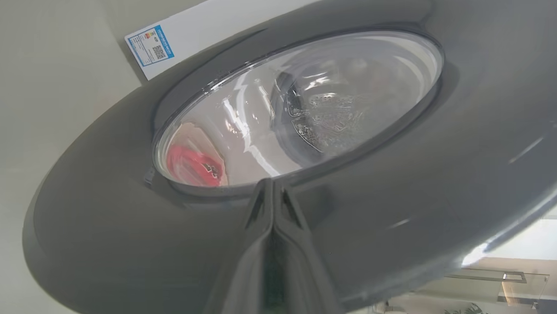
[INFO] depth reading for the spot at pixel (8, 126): 16 inches
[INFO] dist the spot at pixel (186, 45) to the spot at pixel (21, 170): 14 inches
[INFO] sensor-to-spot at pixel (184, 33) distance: 19 inches
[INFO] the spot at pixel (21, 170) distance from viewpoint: 16 inches
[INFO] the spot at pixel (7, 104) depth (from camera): 16 inches
